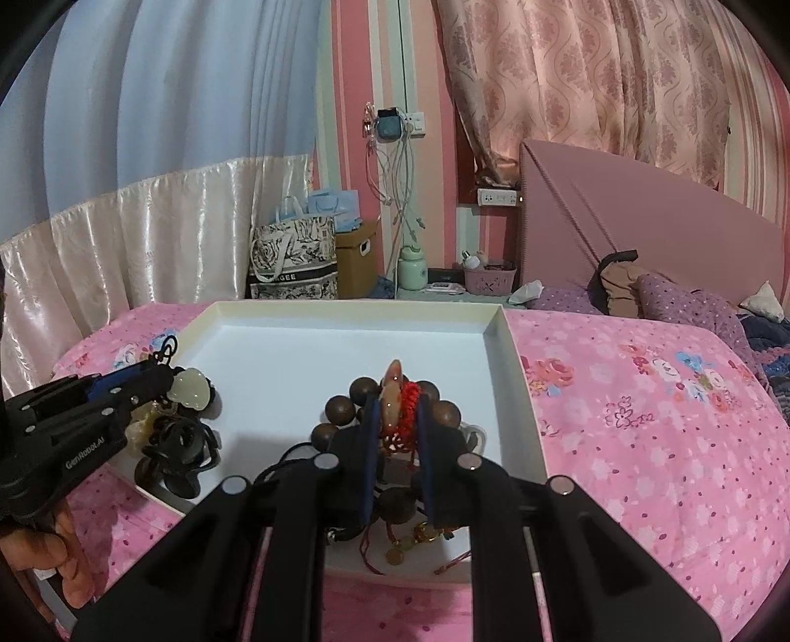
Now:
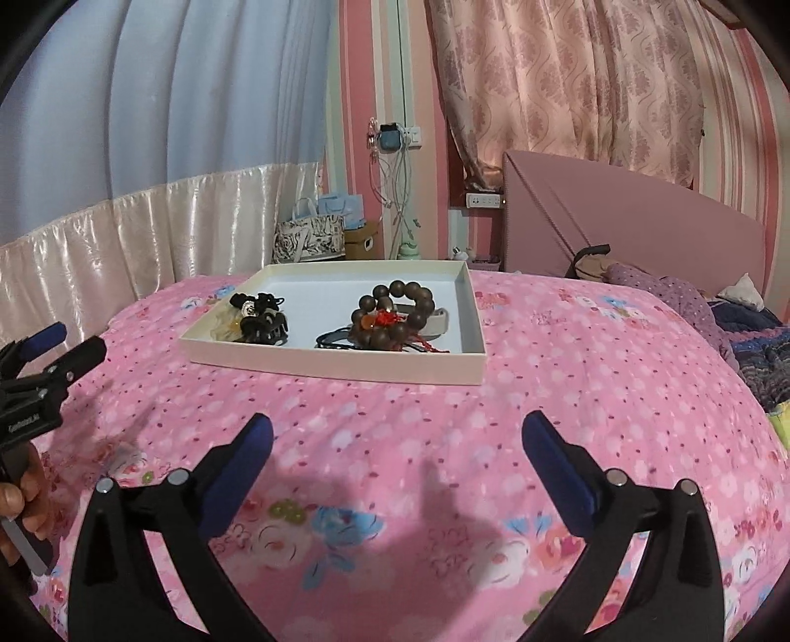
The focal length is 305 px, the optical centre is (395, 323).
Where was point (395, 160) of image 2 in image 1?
[395, 150]
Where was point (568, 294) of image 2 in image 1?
[642, 356]
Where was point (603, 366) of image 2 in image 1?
[701, 507]
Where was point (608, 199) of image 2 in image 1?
[635, 199]
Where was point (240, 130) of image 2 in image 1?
[205, 119]
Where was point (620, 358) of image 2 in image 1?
[718, 484]
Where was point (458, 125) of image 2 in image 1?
[469, 110]
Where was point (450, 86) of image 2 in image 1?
[459, 65]
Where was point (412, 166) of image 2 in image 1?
[415, 158]
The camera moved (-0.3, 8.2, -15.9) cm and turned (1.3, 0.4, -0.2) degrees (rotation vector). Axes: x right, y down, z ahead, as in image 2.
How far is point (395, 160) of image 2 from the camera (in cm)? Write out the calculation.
In image 1: (395, 150)
Lens distortion: too large to triangulate
Depth ≈ 117.3 cm
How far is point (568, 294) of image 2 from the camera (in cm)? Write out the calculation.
In image 1: (642, 356)
Lens distortion: too large to triangulate
Depth ≈ 39.3 cm
